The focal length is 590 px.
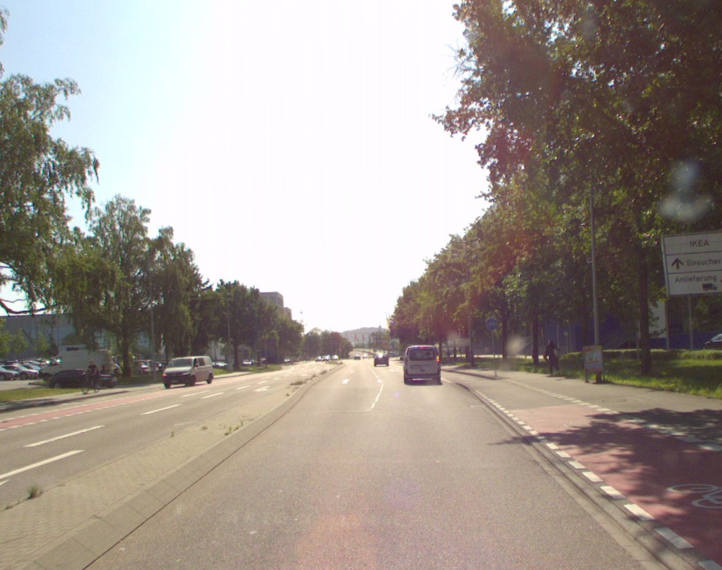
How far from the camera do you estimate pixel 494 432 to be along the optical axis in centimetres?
1041

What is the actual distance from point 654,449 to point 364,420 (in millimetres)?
6641

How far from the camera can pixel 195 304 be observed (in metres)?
58.1

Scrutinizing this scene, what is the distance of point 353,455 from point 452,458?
4.76 ft

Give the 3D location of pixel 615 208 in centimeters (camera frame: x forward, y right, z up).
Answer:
(1443, 629, 182)

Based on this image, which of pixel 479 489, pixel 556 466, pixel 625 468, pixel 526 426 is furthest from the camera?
pixel 526 426

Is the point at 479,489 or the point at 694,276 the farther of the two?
the point at 694,276

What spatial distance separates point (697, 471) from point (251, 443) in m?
6.65

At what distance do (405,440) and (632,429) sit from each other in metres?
3.76

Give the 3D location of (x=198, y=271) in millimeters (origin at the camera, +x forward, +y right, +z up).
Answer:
(67449, -17817, 1250)

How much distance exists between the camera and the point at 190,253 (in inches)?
2212

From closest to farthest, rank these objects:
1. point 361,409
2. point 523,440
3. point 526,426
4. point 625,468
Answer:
point 625,468, point 523,440, point 526,426, point 361,409

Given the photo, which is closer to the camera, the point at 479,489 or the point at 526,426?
the point at 479,489

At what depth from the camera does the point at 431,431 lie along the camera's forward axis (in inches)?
422

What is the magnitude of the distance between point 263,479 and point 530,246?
98.9ft

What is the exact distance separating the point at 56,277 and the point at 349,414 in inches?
822

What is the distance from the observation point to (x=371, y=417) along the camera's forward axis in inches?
525

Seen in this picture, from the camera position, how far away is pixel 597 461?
721 centimetres

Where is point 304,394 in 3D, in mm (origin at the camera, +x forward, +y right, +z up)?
(21409, -1986, -3990)

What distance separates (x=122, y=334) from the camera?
48680 millimetres

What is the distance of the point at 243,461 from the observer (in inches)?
319

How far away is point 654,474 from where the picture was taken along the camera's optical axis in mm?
6239

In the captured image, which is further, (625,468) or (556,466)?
(556,466)
